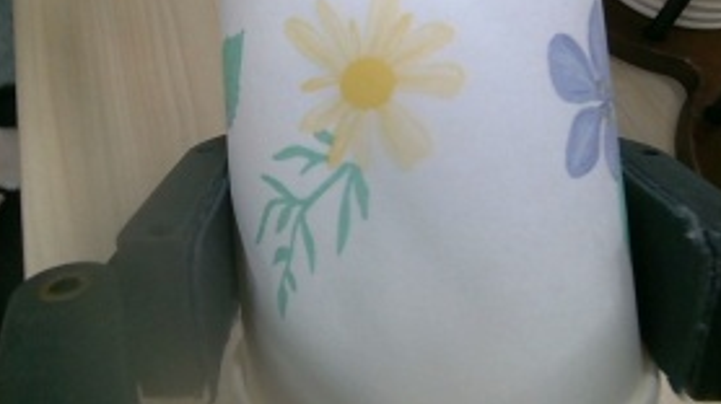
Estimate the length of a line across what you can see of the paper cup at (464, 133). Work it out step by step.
Physical span ≈ 4.9 cm
Opposite edges: (228, 144), (612, 127)
Span in the image = √((612 - 228)² + (144 - 127)²) = 384 px
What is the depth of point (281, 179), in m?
0.069
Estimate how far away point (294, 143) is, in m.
0.068
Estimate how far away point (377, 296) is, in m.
0.064
